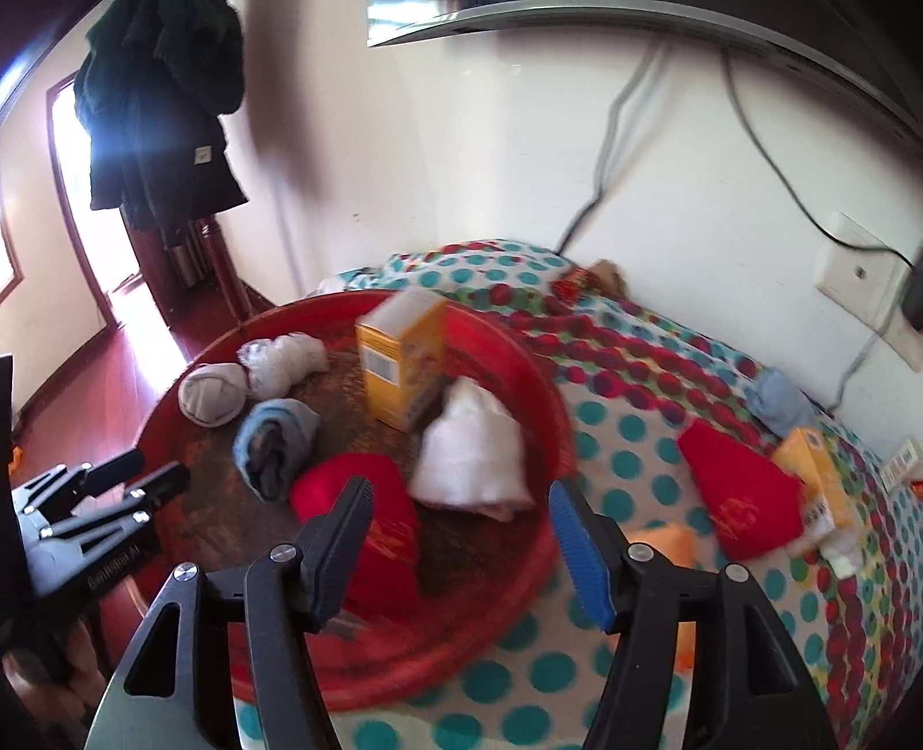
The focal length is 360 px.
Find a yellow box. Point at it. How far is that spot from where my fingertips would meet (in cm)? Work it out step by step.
Where the fingertips would meet: at (464, 489), depth ≈ 12.9 cm
Yellow box: at (401, 361), depth ≈ 19.9 cm
Ahead = object depth - fingertip depth = 19.9 - 12.9 = 7.0 cm
Right of the fingertips ≈ -3.5 cm
Down from the fingertips ≈ -5.4 cm
Straight-line distance = √(ahead² + right² + down²) = √(7.0² + (-3.5)² + (-5.4)²) = 9.5 cm
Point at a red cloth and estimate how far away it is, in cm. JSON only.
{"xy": [392, 519], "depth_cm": 15.6}
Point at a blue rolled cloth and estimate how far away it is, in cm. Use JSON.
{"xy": [277, 445], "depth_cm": 18.7}
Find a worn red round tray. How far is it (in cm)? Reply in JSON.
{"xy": [554, 416], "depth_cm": 20.8}
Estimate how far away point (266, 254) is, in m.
1.123
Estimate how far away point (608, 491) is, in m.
0.209
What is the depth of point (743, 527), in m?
0.154
